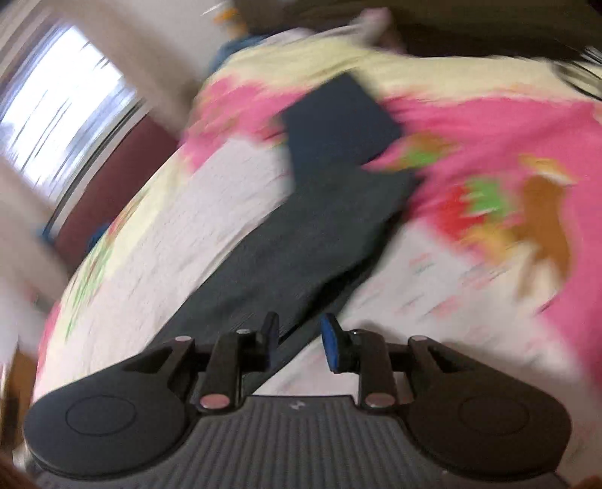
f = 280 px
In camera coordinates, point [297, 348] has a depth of 19.7 cm.
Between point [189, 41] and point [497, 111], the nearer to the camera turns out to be point [497, 111].
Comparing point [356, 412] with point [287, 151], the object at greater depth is point [287, 151].
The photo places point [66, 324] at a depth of 78.1 cm.
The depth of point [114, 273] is 65.7 cm.
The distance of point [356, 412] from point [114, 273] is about 78.9 cm.
